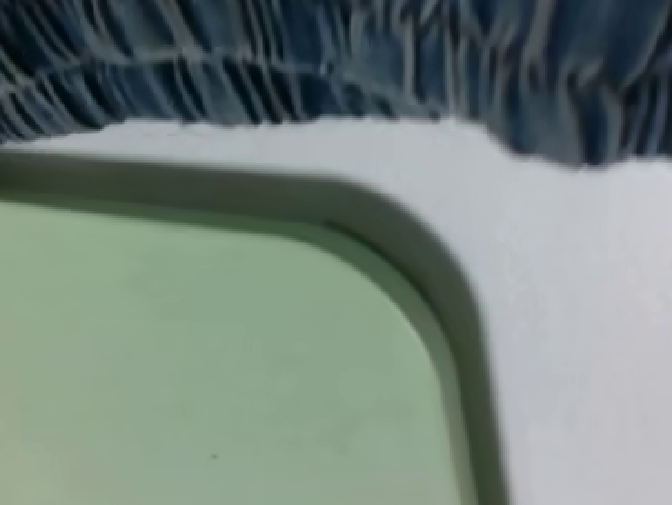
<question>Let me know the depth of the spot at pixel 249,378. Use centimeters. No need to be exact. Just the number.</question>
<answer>30</answer>
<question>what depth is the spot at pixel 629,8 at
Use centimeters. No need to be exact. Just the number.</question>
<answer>18</answer>
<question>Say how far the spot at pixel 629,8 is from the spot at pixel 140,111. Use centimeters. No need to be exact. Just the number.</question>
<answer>12</answer>
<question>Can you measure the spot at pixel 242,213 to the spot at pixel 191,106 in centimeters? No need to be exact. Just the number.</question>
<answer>4</answer>
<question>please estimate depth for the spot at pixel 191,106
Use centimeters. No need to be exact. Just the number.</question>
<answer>25</answer>
